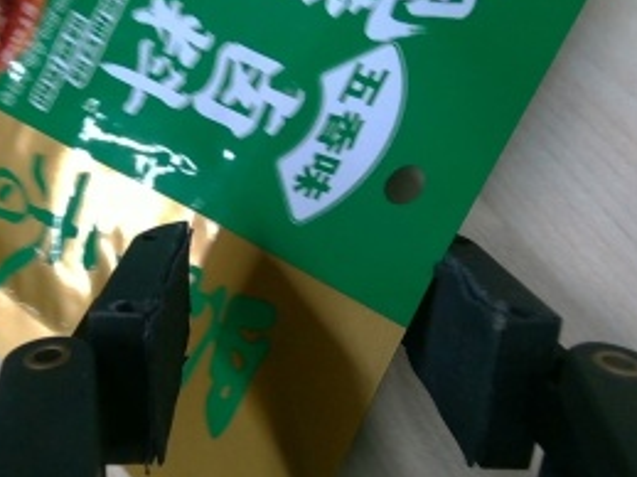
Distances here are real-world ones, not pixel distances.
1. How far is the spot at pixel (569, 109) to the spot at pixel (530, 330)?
65 millimeters
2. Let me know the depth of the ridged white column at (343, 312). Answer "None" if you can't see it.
None
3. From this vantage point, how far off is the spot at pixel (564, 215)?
116 millimeters
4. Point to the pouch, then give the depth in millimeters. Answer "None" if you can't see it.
(279, 65), 124 millimeters
